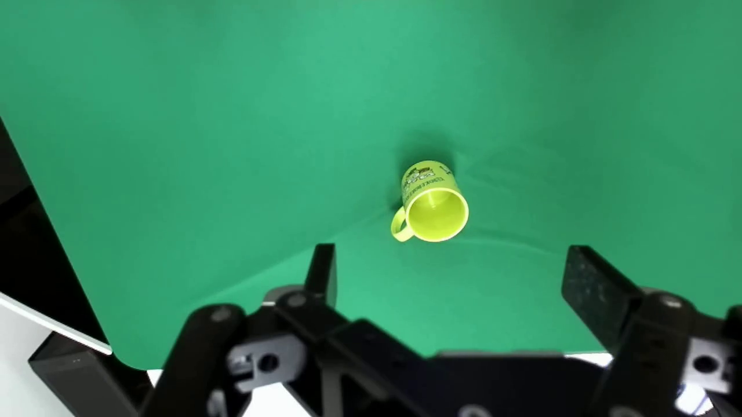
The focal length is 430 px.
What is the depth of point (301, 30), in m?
0.553
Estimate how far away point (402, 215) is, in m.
0.640
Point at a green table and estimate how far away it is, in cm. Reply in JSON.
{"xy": [232, 145], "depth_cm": 62.7}
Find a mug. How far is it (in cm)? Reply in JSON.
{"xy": [436, 215], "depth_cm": 64.4}
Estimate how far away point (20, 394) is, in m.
1.284
